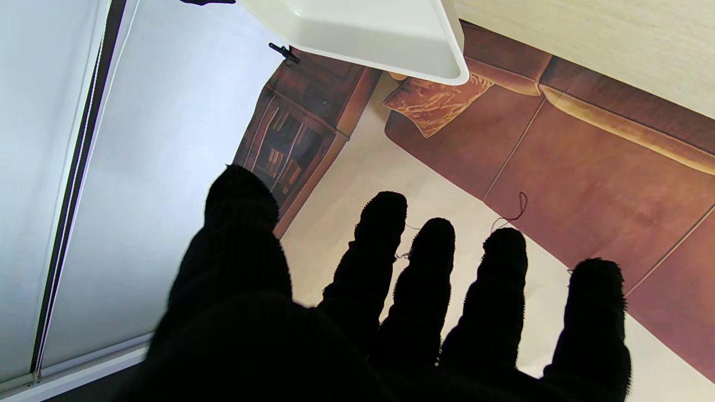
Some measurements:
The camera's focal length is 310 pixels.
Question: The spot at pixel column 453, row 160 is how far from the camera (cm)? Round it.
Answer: Approximately 83 centimeters

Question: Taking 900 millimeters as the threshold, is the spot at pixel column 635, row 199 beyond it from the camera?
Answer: Nope

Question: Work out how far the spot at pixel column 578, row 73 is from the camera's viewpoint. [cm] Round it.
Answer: Approximately 63 centimeters

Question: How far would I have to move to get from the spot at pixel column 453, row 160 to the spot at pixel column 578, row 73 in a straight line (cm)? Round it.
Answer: Approximately 33 centimeters

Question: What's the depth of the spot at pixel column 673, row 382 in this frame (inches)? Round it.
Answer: Approximately 20 inches

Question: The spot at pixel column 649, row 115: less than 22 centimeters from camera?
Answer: Nope

